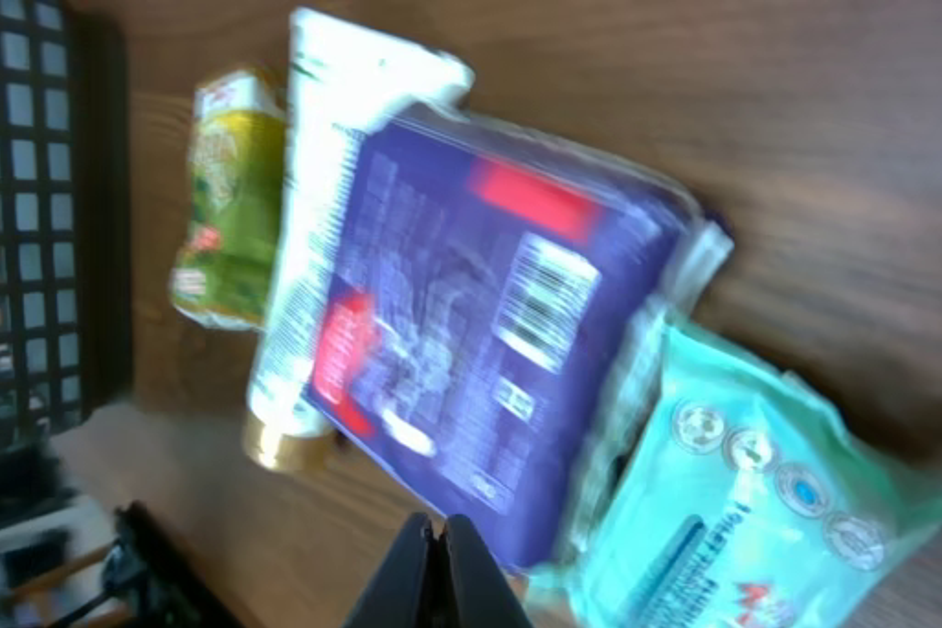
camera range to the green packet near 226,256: 297 millimetres
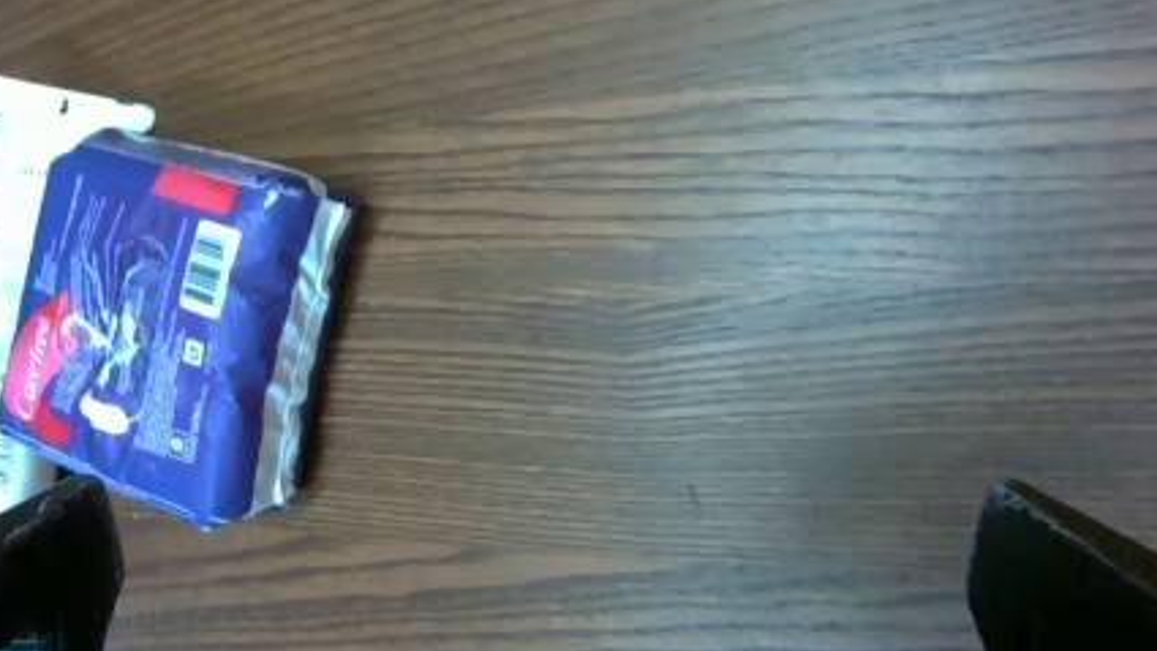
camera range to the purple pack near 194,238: 320 millimetres
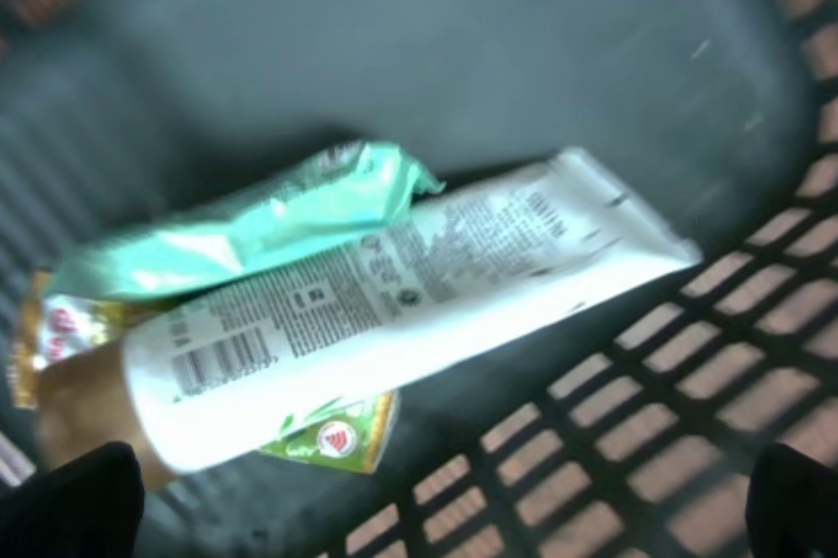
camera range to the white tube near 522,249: 201 millimetres
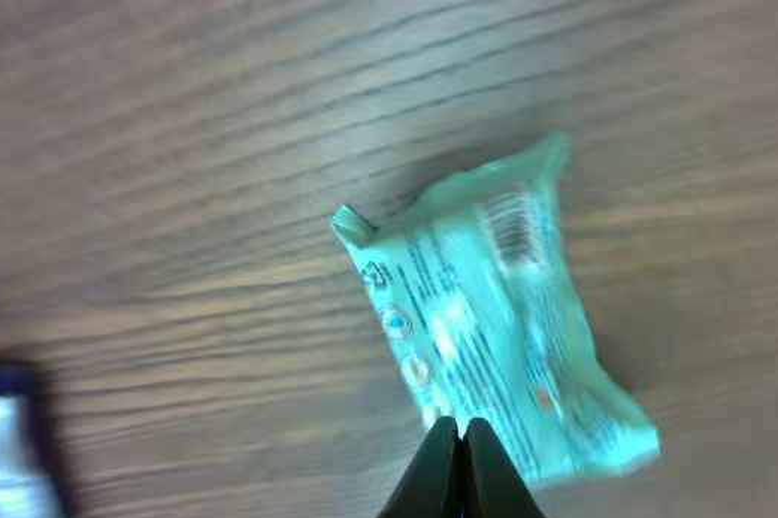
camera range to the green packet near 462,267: 147 millimetres
